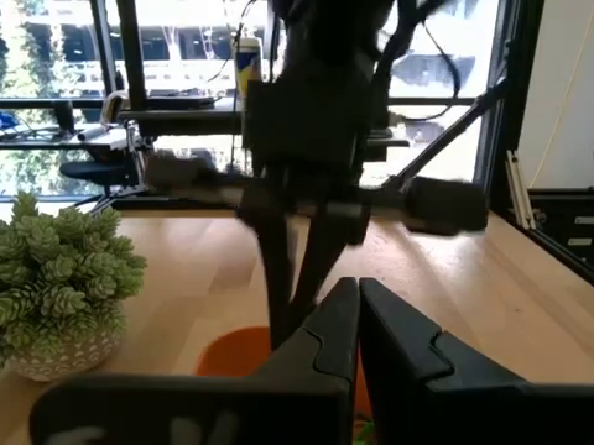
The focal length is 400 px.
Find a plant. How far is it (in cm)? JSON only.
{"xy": [32, 277], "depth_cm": 28.2}
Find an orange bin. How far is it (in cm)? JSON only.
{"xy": [236, 352], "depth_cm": 26.0}
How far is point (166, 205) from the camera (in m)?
0.763
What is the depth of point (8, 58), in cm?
265.8
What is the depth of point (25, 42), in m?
2.655
